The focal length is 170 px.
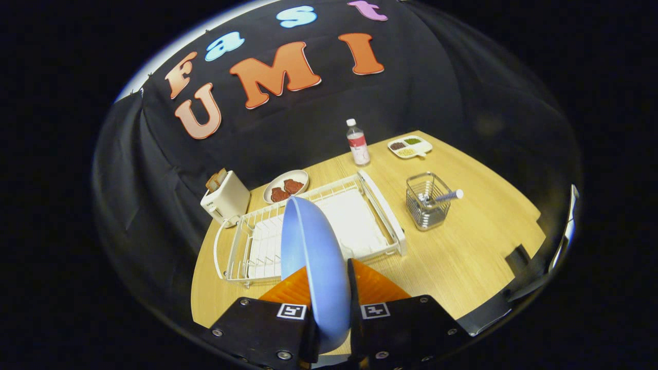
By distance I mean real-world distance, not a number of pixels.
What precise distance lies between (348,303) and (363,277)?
31mm

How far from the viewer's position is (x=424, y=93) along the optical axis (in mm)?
601

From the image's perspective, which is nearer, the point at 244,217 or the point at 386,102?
the point at 244,217

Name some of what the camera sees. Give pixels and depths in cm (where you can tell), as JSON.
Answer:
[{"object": "water bottle", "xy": [357, 143]}, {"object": "light blue plate", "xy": [314, 257], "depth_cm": 9.1}, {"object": "white wire dish rack", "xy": [378, 205]}, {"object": "divided snack tray", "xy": [409, 147], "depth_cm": 58.8}, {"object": "white toaster", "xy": [226, 199], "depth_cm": 49.6}, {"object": "spoon", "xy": [446, 196]}]

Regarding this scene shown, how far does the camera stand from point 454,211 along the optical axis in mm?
330

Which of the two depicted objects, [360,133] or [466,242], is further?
[360,133]

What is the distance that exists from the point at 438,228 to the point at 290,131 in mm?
697

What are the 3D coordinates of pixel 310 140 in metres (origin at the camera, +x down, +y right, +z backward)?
(-0.269, -0.104, -0.732)

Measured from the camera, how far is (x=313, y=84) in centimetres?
55.9

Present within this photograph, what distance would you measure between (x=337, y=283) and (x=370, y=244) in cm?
28.6

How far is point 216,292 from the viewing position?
0.32 meters

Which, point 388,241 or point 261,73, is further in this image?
point 261,73

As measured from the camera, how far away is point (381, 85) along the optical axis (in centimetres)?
58.6

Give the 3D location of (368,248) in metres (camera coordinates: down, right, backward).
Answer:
(0.140, 0.075, -0.339)

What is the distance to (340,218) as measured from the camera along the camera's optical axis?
43.8cm

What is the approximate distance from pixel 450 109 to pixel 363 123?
1.700 ft

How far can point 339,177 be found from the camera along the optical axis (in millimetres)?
604

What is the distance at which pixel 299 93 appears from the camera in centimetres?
57.9
